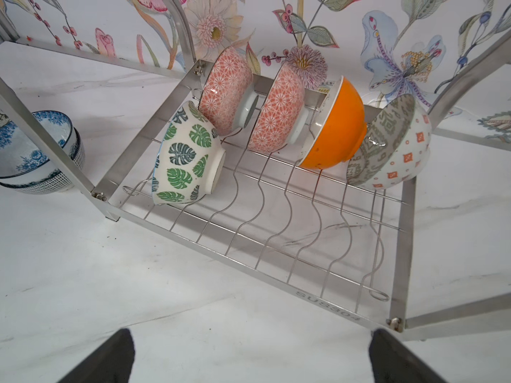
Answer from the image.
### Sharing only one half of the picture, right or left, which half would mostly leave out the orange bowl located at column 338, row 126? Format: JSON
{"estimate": "left"}

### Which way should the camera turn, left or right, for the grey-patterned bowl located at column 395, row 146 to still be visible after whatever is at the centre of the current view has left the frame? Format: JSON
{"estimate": "right"}

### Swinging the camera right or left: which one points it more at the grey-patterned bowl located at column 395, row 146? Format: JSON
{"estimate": "right"}

